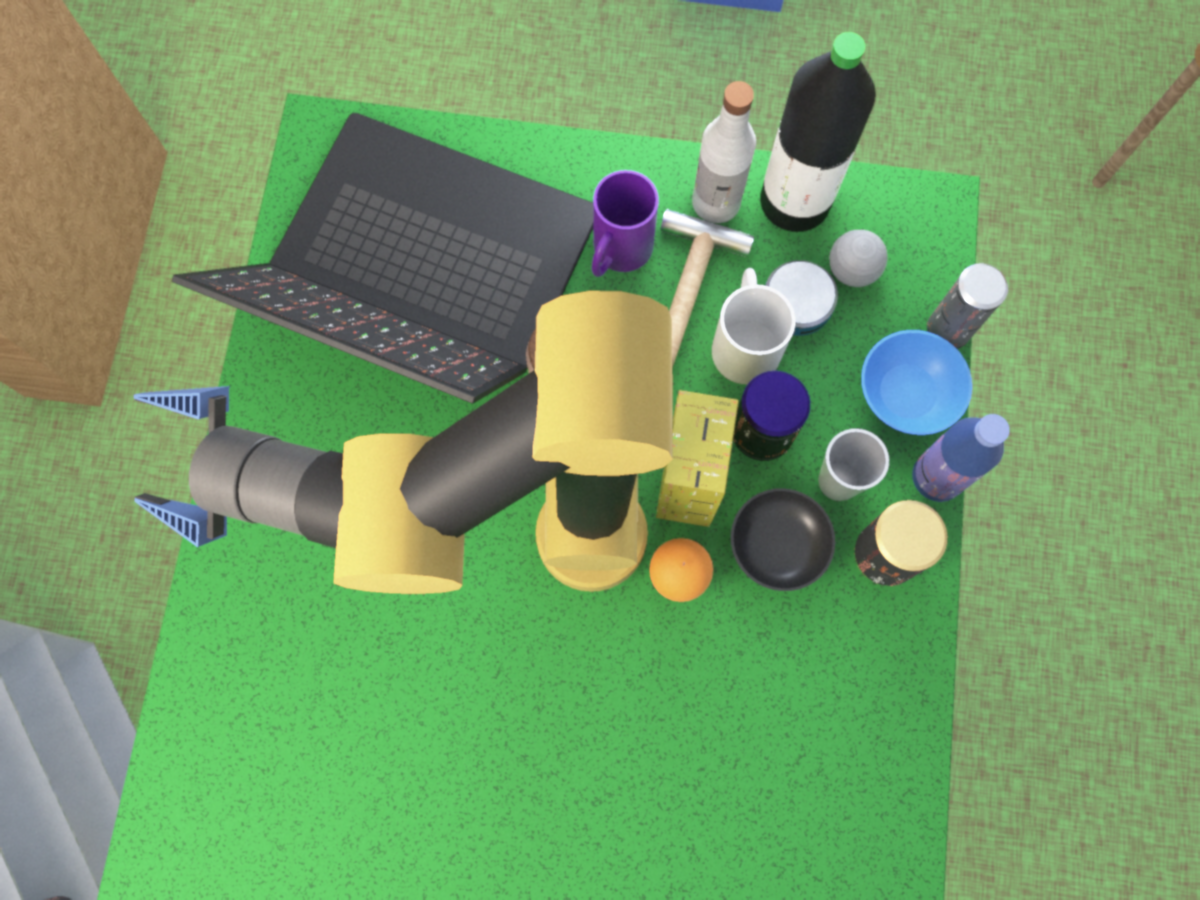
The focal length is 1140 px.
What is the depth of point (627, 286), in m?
1.376
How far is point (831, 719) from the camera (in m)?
1.240
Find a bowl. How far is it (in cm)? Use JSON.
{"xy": [783, 539], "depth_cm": 128.9}
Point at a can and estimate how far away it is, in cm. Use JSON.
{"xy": [806, 293], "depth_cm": 133.6}
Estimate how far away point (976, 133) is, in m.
2.441
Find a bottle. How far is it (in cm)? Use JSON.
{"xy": [818, 136], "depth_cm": 118.9}
